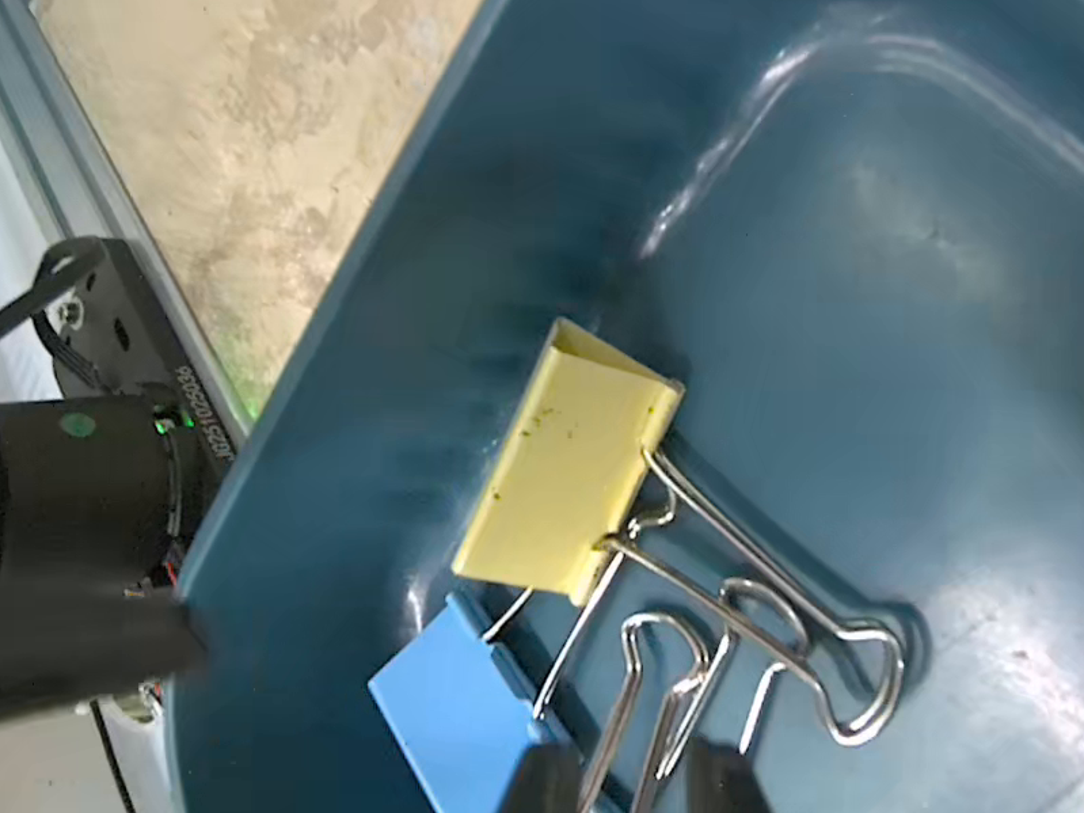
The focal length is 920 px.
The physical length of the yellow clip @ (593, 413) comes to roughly 2 in.
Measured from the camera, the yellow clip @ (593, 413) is 7 in away.
